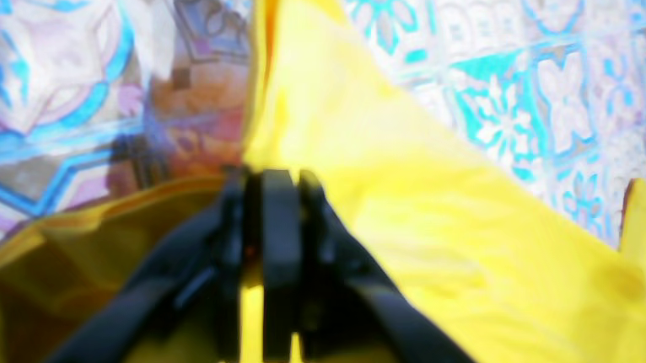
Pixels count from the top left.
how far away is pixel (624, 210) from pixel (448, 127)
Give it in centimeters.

approx. 25.3 cm

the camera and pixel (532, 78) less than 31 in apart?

yep

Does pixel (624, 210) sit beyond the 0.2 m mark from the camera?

yep

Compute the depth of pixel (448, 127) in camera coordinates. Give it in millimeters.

approx. 267 mm

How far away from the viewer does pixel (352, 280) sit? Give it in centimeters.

approx. 8.4 cm

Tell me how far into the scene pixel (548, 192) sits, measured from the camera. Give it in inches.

approx. 13.6 in

